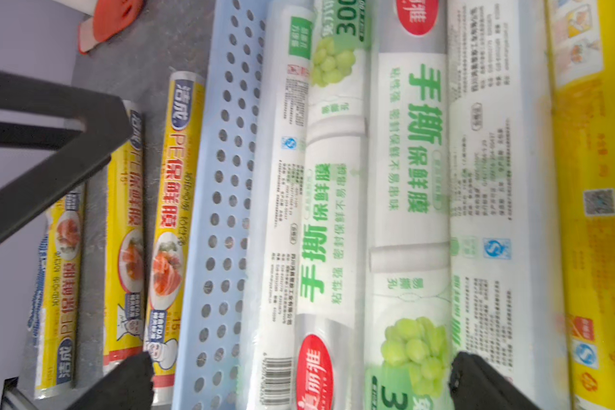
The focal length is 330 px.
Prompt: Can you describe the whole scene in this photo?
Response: A light blue plastic basket with round holes holds several white rolls with green and red printing, some showing pictures of green grapes. Yellow packages with food pictures lie to the left and right. Dark gripper parts show at the edges of the view.

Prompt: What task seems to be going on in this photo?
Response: Picking or sorting cling film rolls

Prompt: how far to strafe and how far to raise or lower to aim at the plain white rolls near (x=495, y=110)
Reply in plain English.
Response: Along its own axes, the gripper should go toward the plain white rolls near (x=495, y=110) by 4 in to the right and 2 in up.

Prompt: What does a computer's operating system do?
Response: It manages the computer's hardware and lets other programs run on it.

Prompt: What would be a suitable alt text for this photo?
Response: Printed rolls of cling film lie in a perforated light blue basket, with yellow packages on either side.

Prompt: Is the basket near (x=225, y=160) still farther away than 3 in along the line the tool tip is pointing? Write 1 for yes and 0 for no.
Response: 1

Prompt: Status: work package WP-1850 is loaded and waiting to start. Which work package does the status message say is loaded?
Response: The loaded work package is WP-1850.

